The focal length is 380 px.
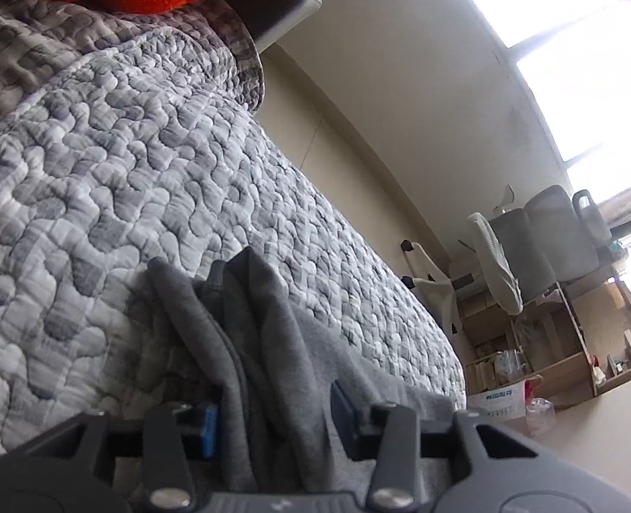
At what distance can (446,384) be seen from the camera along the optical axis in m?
0.455

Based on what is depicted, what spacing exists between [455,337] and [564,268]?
0.766 m

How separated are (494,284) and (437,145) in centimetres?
93.6

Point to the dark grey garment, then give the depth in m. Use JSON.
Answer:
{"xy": [252, 347], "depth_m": 0.147}

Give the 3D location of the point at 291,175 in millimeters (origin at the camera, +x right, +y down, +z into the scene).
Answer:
(-24, -83, 385)

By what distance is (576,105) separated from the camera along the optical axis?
1.759 meters

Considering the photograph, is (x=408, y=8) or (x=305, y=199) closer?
(x=305, y=199)

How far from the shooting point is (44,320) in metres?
0.123

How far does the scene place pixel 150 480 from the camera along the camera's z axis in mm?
57

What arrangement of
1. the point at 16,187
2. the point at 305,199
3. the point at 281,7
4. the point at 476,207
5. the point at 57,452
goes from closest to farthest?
1. the point at 57,452
2. the point at 16,187
3. the point at 305,199
4. the point at 281,7
5. the point at 476,207

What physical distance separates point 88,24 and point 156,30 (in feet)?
0.246

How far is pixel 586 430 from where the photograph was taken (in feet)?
4.809

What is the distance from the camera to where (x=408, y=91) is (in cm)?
190.9

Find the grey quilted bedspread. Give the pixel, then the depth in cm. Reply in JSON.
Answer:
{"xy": [57, 184], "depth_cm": 15.5}

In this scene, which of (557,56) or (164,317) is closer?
(164,317)

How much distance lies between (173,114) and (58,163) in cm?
10.3

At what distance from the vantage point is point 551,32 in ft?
5.041

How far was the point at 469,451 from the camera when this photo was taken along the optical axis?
0.229 ft

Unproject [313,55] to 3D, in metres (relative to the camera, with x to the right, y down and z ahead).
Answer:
(0.013, -1.081, 1.841)
